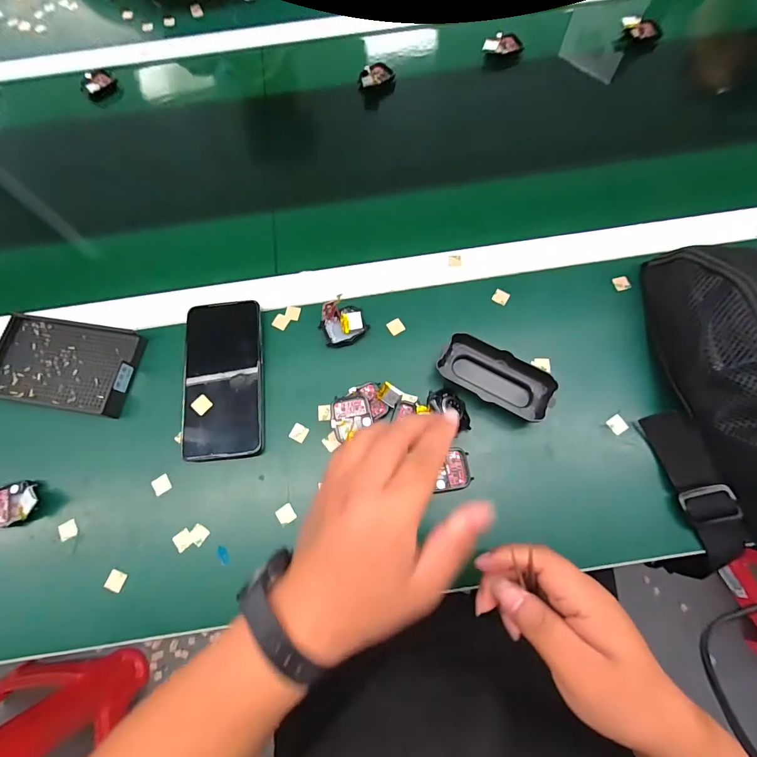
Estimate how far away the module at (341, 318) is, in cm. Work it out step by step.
Opposite edges: (331, 300), (351, 344)
Real span ≈ 5.0 cm
Apparent span = √((351 − 331)² + (344 − 300)²) = 48 px
Focal length ≈ 380 px
Distance = focal length × real span ÷ apparent span = 380 × 5.0 ÷ 48 = 39.6 cm
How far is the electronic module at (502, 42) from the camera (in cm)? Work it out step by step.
Opposite edges: (483, 44), (523, 48)
Real span ≈ 5.8 cm
Apparent span = √((523 − 483)² + (48 − 44)²) = 40 px
Distance = focal length × real span ÷ apparent span = 380 × 5.8 ÷ 40 = 55.1 cm
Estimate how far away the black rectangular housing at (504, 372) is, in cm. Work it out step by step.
Opposite edges: (444, 351), (549, 404)
Real span ≈ 11.6 cm
Apparent span = √((549 − 444)² + (404 − 351)²) = 118 px
Distance = focal length × real span ÷ apparent span = 380 × 11.6 ÷ 118 = 37.4 cm
